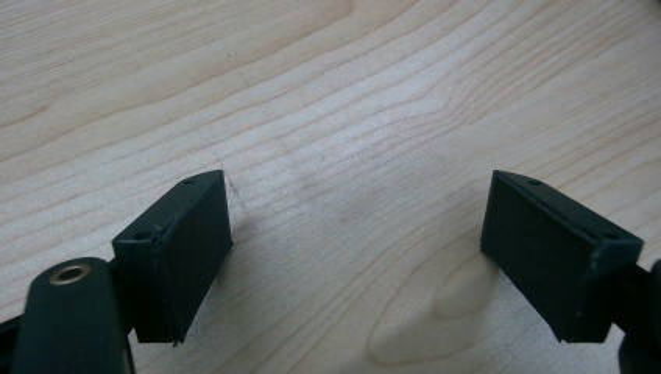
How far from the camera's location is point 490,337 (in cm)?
9.0

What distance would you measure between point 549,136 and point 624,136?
27 mm

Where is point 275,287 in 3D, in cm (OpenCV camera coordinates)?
(-1.6, 2.9, 9.6)

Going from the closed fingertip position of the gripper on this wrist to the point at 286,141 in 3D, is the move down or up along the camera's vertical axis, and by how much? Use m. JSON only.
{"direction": "up", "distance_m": 0.018}

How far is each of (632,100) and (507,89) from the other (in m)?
0.047

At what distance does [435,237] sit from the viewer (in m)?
0.103

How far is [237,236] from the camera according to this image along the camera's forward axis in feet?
0.338

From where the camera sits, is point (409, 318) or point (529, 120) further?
point (529, 120)

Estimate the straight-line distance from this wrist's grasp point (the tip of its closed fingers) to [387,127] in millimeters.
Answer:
27

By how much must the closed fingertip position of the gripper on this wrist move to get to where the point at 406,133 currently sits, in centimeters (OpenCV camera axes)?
(1.7, -2.1, 0.8)

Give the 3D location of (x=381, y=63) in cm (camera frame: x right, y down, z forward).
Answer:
(2.0, -5.0, 13.5)

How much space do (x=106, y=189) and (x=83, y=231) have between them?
15 mm

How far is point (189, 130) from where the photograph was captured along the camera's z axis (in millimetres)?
120

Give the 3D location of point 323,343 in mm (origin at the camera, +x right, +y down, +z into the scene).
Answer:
(-2, 42, 90)

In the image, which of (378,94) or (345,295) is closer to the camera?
(345,295)

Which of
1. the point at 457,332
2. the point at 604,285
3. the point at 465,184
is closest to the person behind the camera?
the point at 604,285

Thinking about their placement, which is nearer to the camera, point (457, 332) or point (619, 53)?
point (457, 332)

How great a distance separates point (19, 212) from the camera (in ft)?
0.348

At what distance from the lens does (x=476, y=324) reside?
92 millimetres

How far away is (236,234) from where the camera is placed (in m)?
0.103

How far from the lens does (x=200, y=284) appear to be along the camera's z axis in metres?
0.075

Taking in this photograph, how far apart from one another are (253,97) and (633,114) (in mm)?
141

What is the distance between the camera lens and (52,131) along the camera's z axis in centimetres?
12.0

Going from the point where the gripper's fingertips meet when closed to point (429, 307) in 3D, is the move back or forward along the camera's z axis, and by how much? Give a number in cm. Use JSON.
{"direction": "back", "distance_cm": 1.8}

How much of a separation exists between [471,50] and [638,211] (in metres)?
0.082

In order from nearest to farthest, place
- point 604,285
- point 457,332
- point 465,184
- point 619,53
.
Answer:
1. point 604,285
2. point 457,332
3. point 465,184
4. point 619,53

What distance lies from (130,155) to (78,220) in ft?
0.085
